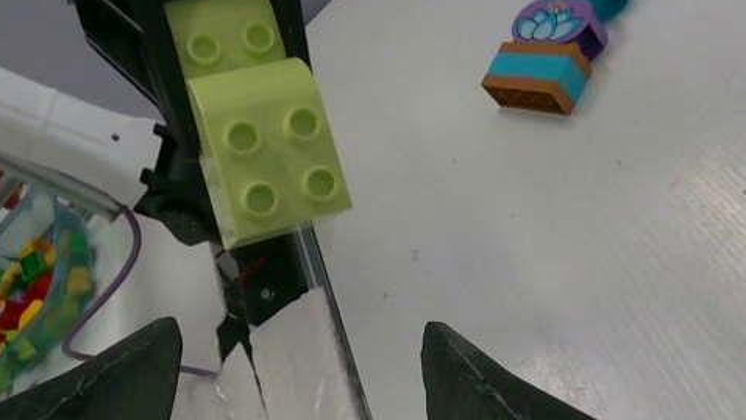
### Going by the photo, to move the purple lego near x=553, y=19 to where the lime green curved brick near x=272, y=170 is, would you go right or left?
Left

### The lime green curved brick near x=272, y=170 is the target. Does the purple lego near x=553, y=19 need to go farther from the camera or closer to it to reach it? Answer with one word.
Closer

### Vertical direction only, in the image: which way is the lime green curved brick near x=272, y=170 from the purple lego near x=553, y=19, up or down?
Down

